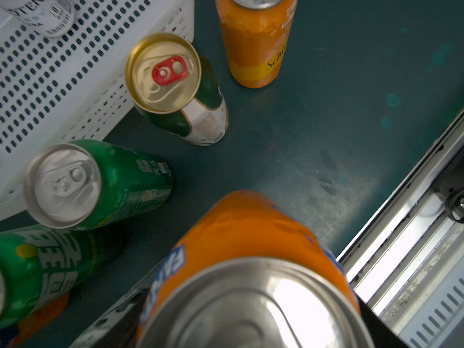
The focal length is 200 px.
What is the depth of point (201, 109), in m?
0.15
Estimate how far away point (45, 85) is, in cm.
24.7
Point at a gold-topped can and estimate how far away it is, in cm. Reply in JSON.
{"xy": [171, 79], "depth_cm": 13.4}
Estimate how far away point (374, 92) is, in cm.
24.8
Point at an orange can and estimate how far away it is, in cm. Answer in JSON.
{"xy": [256, 22], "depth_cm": 14.0}
